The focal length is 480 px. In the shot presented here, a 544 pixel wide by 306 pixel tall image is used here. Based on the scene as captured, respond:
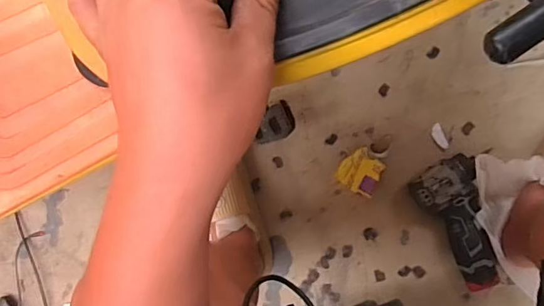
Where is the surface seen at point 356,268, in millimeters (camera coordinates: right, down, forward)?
(148, 200, 843)

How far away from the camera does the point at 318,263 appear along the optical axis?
2.794 feet

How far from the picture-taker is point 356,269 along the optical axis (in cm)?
84.4

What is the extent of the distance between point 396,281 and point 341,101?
1.064 feet

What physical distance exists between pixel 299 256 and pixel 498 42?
2.181 ft

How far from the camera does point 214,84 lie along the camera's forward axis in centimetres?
21.0

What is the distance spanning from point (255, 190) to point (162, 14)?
0.672m

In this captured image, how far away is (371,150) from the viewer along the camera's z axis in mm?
833

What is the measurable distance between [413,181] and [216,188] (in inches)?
24.92

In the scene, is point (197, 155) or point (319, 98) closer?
point (197, 155)

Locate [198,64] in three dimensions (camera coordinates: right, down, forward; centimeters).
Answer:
(-3.1, -3.7, 20.6)

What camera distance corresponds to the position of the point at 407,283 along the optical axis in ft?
2.725

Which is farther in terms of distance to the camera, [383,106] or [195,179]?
[383,106]

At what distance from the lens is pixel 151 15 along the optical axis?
20.5cm

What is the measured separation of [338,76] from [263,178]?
8.70 inches

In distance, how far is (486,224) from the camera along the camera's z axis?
809mm

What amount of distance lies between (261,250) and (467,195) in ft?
1.147

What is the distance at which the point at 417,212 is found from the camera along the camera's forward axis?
825 mm

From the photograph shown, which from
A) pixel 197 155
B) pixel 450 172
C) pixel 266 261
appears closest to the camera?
pixel 197 155

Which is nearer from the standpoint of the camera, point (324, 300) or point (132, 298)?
point (132, 298)

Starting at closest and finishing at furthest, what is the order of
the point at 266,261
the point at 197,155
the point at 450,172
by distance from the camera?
the point at 197,155 → the point at 450,172 → the point at 266,261

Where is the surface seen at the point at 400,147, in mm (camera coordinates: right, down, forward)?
(223, -9, 842)

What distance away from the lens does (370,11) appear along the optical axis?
0.245 metres
